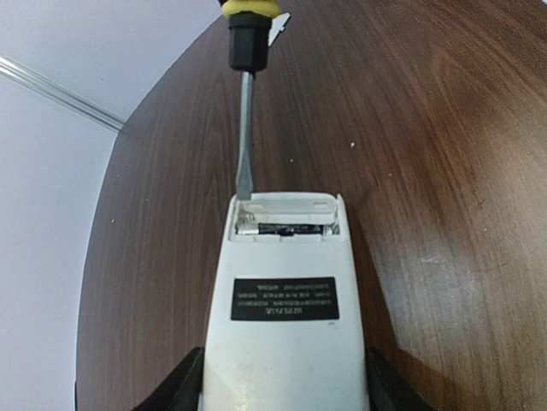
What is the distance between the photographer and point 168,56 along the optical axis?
0.535 meters

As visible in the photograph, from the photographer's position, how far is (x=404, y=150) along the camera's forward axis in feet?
0.426

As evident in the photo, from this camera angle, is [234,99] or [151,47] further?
[151,47]

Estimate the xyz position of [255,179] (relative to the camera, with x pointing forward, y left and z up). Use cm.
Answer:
(19.7, 1.8, 2.4)

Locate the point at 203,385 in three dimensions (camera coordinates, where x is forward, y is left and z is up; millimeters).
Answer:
(76, 24, -53)

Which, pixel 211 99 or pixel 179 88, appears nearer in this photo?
pixel 211 99

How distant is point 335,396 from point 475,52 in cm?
17.3

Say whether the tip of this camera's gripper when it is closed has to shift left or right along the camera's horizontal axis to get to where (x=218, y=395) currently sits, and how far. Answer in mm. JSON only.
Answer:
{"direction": "left", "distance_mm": 20}

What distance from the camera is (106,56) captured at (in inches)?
20.06

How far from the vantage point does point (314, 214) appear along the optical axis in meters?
0.133

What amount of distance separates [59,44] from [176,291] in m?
0.665

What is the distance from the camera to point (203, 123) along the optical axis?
288 millimetres

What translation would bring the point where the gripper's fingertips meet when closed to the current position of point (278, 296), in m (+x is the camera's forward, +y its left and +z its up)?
(0.004, 0.002, 0.024)

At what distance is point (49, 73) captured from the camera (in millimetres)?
501

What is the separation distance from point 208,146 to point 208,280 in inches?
5.04

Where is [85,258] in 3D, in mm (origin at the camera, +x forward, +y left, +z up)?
(482, 390, -88)

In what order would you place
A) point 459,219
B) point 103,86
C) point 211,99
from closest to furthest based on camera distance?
point 459,219, point 211,99, point 103,86

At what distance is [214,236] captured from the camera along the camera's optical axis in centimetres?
20.5

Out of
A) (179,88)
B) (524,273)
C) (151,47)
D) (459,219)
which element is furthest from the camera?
(151,47)

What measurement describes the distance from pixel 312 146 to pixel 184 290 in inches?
5.62

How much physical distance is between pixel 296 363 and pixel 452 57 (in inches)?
6.54

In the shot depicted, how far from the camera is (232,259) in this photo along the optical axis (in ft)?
0.359

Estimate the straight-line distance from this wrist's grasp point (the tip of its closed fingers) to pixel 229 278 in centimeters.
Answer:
3.7

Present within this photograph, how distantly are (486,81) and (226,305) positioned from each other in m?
0.156

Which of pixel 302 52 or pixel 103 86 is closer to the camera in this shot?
pixel 302 52

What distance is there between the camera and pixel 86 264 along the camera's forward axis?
18.46 inches

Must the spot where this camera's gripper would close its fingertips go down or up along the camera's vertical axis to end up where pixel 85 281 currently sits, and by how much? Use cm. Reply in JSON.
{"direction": "down", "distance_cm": 7.1}
